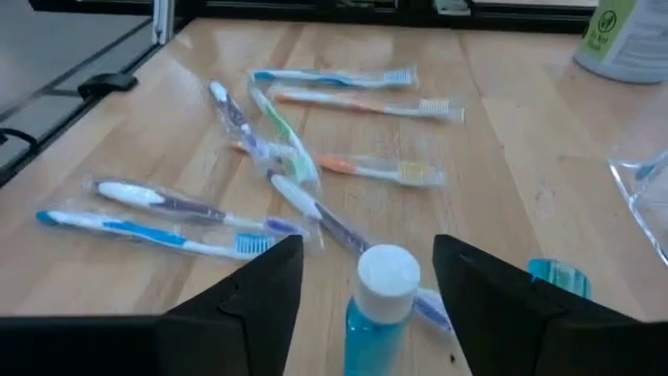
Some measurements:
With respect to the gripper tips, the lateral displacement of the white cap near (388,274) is 0.8 cm right.
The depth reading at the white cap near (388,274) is 11.8 cm.
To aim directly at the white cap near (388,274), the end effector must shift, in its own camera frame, down.
